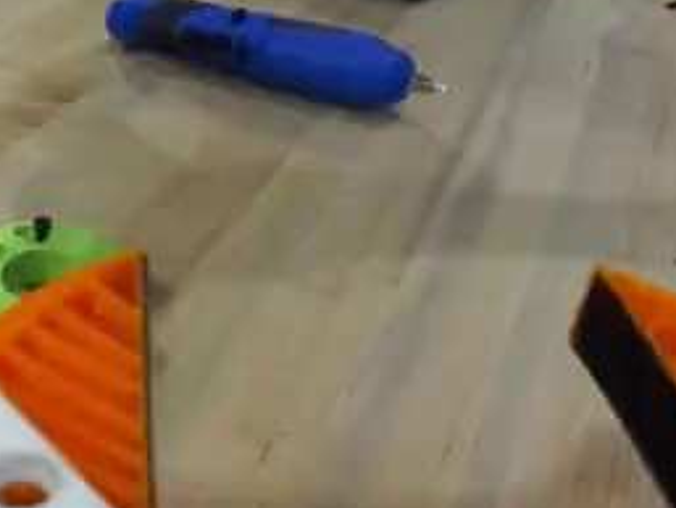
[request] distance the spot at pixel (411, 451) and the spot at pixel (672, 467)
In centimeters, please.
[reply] Approximately 22.2cm
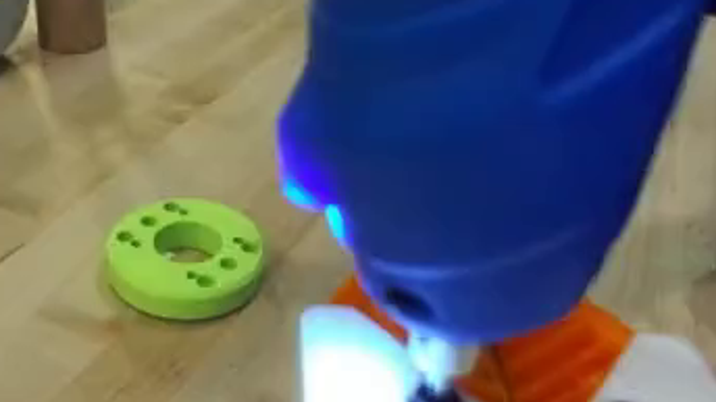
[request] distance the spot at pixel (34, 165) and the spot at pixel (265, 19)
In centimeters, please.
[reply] Approximately 32.6cm
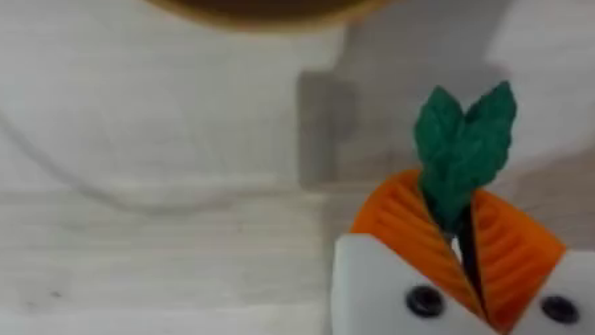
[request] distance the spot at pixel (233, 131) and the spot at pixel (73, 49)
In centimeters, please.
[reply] Approximately 8.8cm
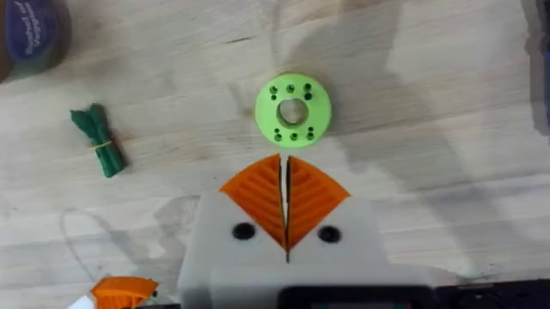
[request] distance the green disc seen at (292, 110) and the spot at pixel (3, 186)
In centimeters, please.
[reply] Approximately 46.9cm
